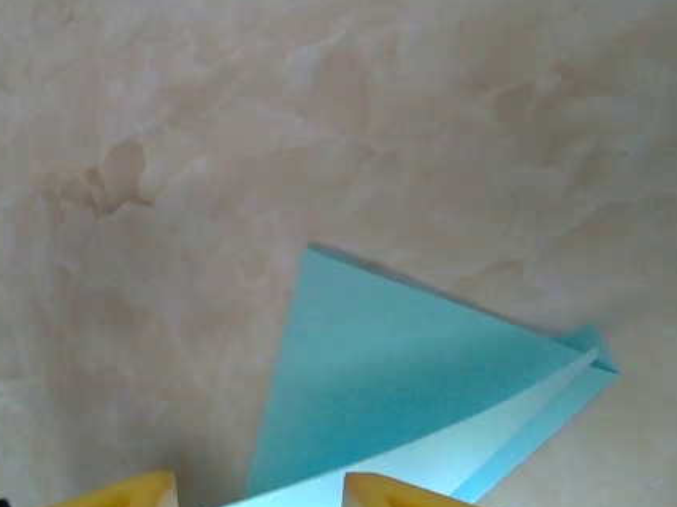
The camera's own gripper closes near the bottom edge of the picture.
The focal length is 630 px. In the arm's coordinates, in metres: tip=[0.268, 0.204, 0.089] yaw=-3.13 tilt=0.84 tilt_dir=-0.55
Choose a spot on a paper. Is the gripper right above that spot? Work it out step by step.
Paper: at (400, 374)
Where the gripper would land: (470, 410)
Offset right in the picture ≈ -0.023 m
Offset up in the picture ≈ 0.004 m
Picture right, in the arm's axes = (cos(yaw), sin(yaw)) = (cos(-3.13), sin(-3.13)) = (-1.000, -0.012)
Picture up, in the arm's axes = (-sin(yaw), cos(yaw)) = (0.012, -1.000)
Move = offset right × picture right + offset up × picture up = -0.023 × (-1.000, -0.012) + 0.004 × (0.012, -1.000) = (0.023, -0.004) m
Target = tip + move = (0.268, 0.204) + (0.023, -0.004) = (0.291, 0.200) m
Length of the move = √(0.023² + (-0.004)²) = 0.023 m
Lined up (within 0.02 m)? 0.023 ≥ 0.02, so no
